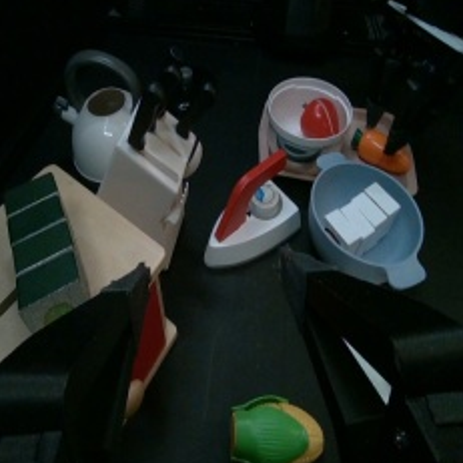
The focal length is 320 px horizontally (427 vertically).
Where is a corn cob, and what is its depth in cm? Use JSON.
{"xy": [273, 435], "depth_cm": 24.3}
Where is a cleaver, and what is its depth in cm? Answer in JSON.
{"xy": [147, 115], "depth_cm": 25.5}
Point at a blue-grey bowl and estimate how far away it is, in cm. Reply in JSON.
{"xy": [397, 245], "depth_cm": 34.5}
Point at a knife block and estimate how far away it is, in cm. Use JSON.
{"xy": [161, 155], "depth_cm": 29.4}
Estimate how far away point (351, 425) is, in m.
0.10
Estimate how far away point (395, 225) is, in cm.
35.5
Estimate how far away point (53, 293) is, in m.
0.19
